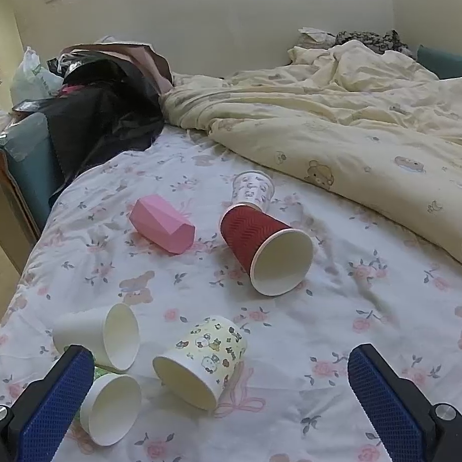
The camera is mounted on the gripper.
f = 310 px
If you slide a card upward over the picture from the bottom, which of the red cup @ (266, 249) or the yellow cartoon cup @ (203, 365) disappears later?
the red cup

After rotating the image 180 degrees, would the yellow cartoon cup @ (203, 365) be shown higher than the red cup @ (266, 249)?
yes

